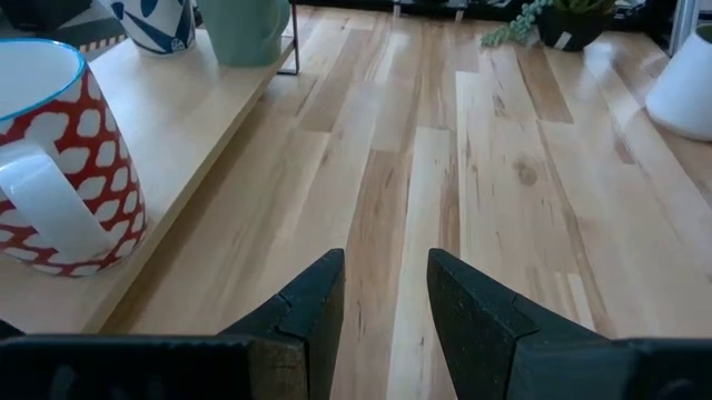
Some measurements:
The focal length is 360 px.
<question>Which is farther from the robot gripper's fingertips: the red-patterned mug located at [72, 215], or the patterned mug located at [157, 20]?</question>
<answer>the patterned mug</answer>
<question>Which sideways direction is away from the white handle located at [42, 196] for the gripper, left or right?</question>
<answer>right</answer>
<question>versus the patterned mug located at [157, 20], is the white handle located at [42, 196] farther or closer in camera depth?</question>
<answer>closer</answer>
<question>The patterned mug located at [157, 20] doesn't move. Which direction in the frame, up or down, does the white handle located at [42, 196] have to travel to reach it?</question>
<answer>up</answer>
